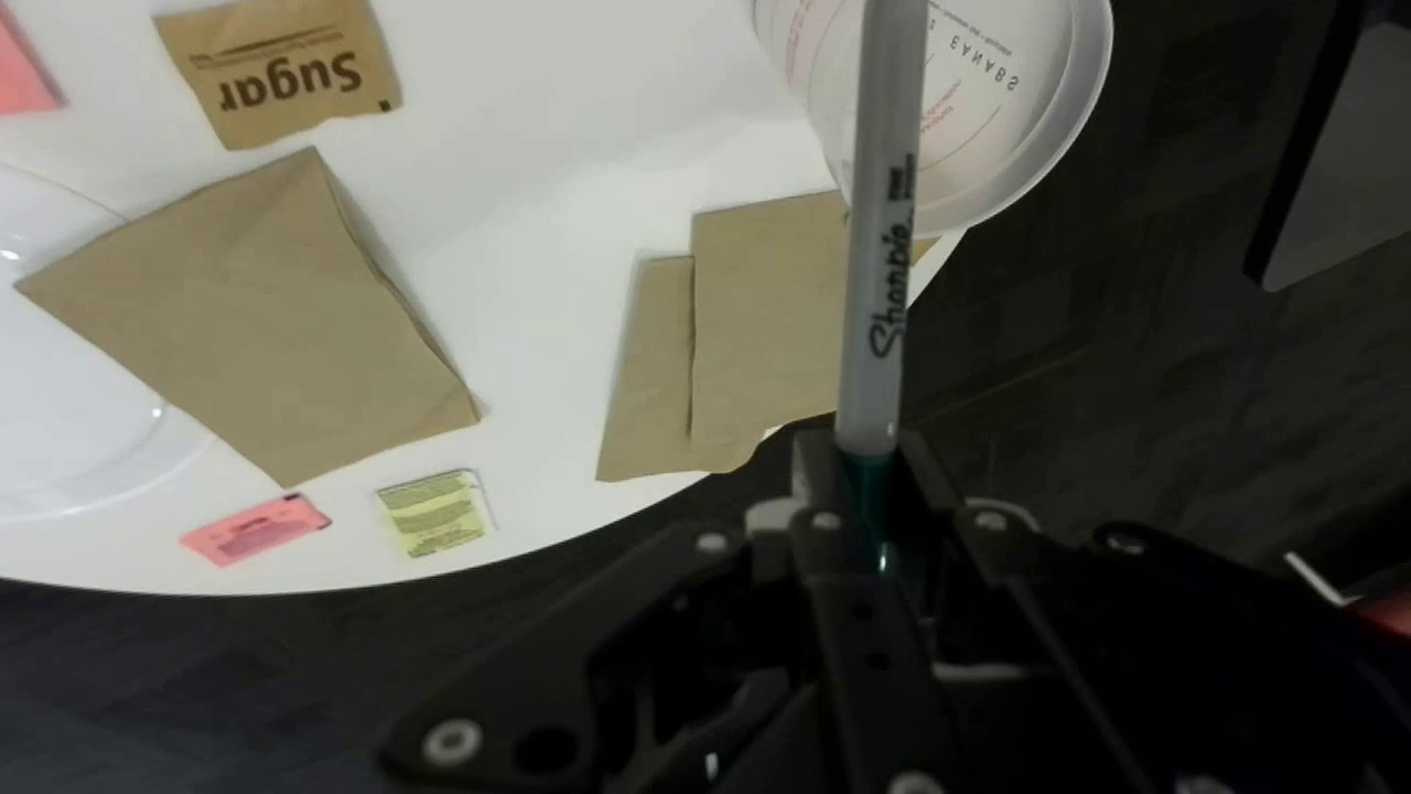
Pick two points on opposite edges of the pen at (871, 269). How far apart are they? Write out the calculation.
Physical size ≈ 1.1 cm
Endpoints: (848, 268), (908, 272)
Size in the image = √((908 − 848)² + (272 − 268)²) = 60 px
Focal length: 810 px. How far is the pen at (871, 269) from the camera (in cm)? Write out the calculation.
Distance = focal length × physical size / size in the image = 810 × 1.1 / 60 = 14.9 cm
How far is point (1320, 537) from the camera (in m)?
4.13
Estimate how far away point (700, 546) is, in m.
0.12
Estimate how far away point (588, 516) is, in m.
0.52
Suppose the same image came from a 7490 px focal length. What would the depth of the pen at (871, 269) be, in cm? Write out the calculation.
Distance = focal length × physical size / size in the image = 7490 × 1.1 / 60 = 137.3 cm
